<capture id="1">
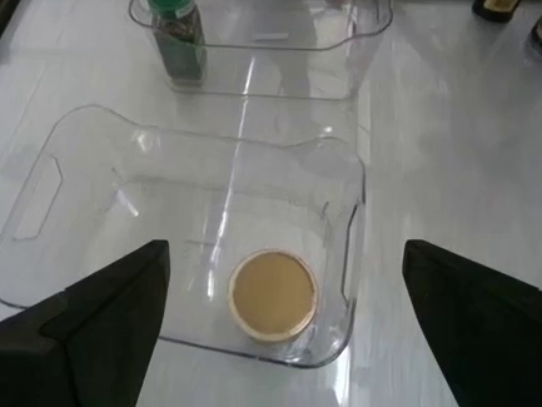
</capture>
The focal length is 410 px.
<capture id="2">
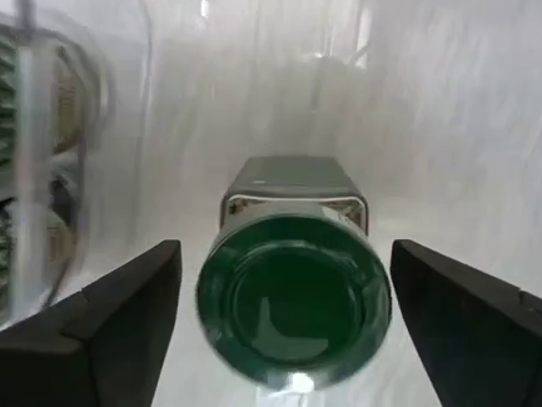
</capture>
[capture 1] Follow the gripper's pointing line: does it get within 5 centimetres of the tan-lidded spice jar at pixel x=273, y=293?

no

